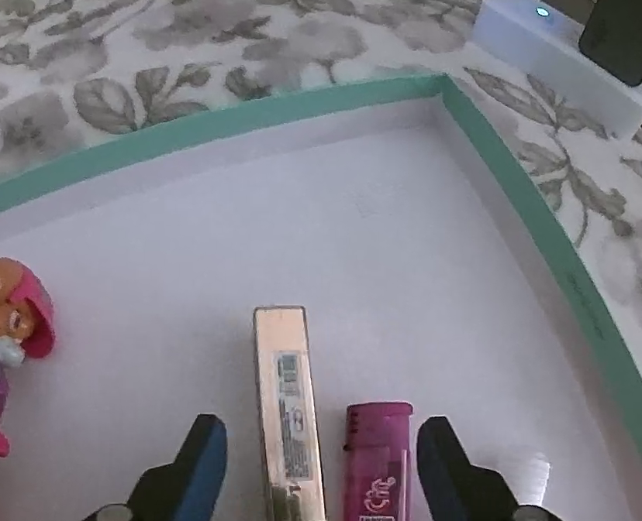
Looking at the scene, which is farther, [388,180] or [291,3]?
[291,3]

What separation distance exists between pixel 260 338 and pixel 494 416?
83mm

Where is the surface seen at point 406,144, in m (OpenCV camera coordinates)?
(0.038, -0.052, 0.207)

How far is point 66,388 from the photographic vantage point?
0.147 m

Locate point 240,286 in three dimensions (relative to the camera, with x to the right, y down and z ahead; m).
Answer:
(-0.029, 0.009, 0.170)

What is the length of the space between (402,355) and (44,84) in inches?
9.82

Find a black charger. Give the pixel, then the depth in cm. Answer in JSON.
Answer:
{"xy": [630, 15], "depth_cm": 18.2}

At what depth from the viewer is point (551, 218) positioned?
0.518ft

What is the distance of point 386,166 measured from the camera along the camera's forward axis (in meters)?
0.200

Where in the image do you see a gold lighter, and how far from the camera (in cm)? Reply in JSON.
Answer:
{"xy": [289, 443], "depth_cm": 12.3}

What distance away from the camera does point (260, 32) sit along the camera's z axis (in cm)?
25.6

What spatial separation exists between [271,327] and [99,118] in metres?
0.154

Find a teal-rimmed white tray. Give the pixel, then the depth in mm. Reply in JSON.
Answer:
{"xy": [542, 213], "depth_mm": 162}

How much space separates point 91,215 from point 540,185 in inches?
7.85

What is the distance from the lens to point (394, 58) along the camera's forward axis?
0.247 meters

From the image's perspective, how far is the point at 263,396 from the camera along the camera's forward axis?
0.424ft

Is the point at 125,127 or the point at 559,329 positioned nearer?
the point at 559,329

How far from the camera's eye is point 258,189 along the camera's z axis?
0.192 m

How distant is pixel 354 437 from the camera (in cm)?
13.4

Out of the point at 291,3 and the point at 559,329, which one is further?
the point at 291,3
